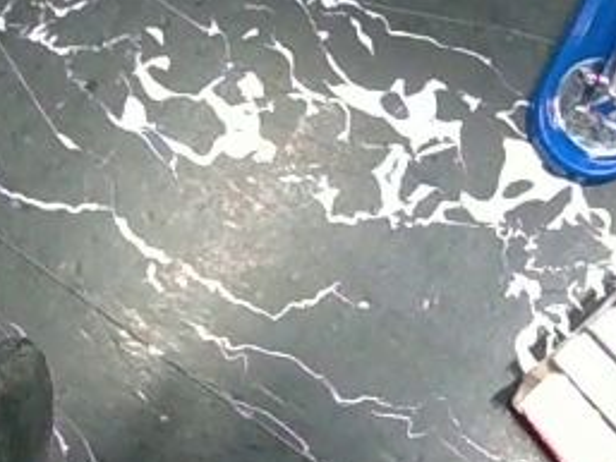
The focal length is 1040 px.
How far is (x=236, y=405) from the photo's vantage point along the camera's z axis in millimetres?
289

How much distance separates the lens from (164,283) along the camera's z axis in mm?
291

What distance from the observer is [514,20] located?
0.306 meters

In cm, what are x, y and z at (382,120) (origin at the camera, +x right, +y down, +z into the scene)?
(2.2, -3.2, 30.0)

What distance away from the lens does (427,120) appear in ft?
0.986

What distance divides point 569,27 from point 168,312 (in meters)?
0.144

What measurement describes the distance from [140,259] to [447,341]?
89mm

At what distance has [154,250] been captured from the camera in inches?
11.51

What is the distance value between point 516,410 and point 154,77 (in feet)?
0.458

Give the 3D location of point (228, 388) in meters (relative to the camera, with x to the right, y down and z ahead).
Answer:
(-0.021, 0.044, 0.289)

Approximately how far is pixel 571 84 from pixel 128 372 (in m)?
0.150

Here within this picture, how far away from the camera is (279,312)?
0.959ft

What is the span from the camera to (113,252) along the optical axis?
29.2cm

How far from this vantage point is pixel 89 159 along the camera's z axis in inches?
11.58

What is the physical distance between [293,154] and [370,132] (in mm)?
23

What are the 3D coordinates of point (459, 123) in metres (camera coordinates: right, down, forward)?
(0.045, -0.032, 0.301)

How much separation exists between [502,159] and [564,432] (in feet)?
0.262

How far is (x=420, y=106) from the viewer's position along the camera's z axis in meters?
0.301
